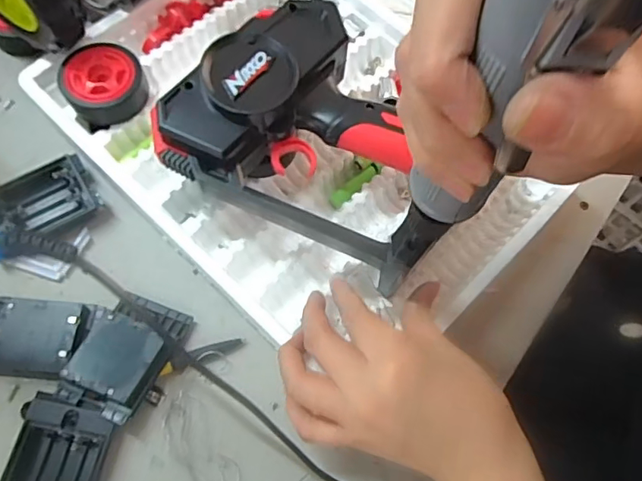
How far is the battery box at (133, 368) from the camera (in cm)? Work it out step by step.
Edge pixels: (178, 310), (103, 416)
Physical span ≈ 8.5 cm
Span in pixels = √((178 − 103)² + (416 − 310)²) = 130 px
Focal length ≈ 500 px
Distance from the camera = focal length × physical span / span in pixels = 500 × 8.5 / 130 = 32.7 cm
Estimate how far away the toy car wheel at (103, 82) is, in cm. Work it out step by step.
Edge pixels: (84, 45), (123, 123)
Physical span ≈ 6.3 cm
Span in pixels = √((123 − 84)² + (123 − 45)²) = 87 px
Distance from the camera = focal length × physical span / span in pixels = 500 × 6.3 / 87 = 36.2 cm
